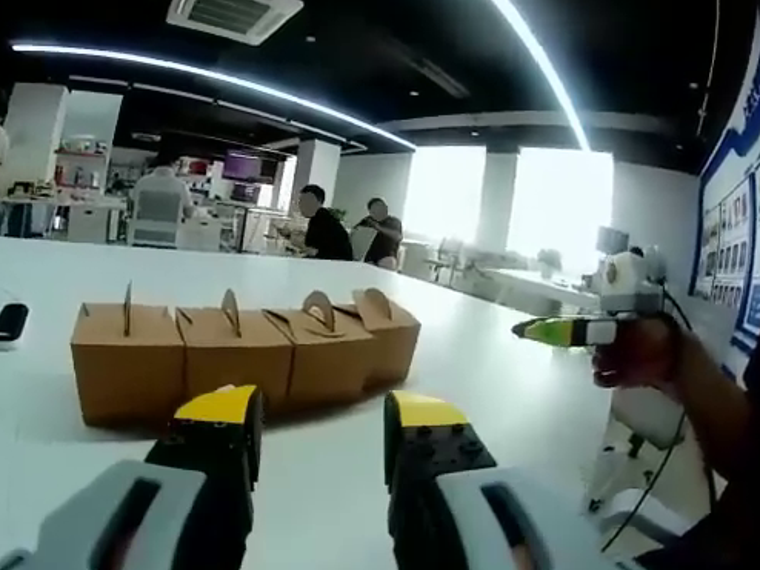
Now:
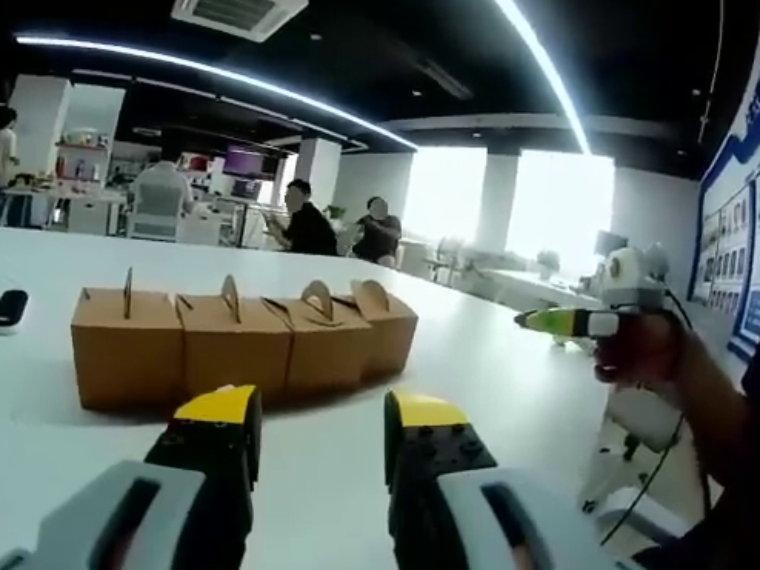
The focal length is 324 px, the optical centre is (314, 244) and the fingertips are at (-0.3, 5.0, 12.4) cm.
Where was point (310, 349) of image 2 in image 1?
[311, 361]
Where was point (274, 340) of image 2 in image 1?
[275, 353]
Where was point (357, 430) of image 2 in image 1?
[359, 440]
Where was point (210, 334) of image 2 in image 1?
[210, 349]
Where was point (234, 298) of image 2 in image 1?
[235, 312]
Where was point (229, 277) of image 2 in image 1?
[229, 291]
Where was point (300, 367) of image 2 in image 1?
[302, 379]
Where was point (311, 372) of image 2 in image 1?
[313, 384]
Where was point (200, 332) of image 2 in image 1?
[201, 347]
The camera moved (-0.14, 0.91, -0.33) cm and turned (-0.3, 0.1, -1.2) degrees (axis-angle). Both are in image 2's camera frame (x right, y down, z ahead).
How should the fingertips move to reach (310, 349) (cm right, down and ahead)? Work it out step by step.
In image 1: (311, 361)
Lens distortion: too large to triangulate
Depth ≈ 30.3 cm
Right of the camera ≈ -0.4 cm
Down from the camera ≈ 10.2 cm
From the fingertips = (right, down, depth) - fingertips = (-0.4, 10.2, 30.3) - (-0.3, 5.0, 12.4) = (-0.1, 5.2, 17.9) cm
Would the fingertips close on that exact spot? no
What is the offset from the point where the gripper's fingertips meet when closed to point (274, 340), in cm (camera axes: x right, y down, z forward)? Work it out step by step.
In image 1: (275, 353)
Lens distortion: too large to triangulate
Depth ≈ 28.1 cm
Right of the camera ≈ -3.6 cm
Down from the camera ≈ 8.7 cm
From the fingertips = (right, down, depth) - fingertips = (-3.6, 8.7, 28.1) - (-0.3, 5.0, 12.4) = (-3.3, 3.7, 15.7) cm
Would the fingertips close on that exact spot? no
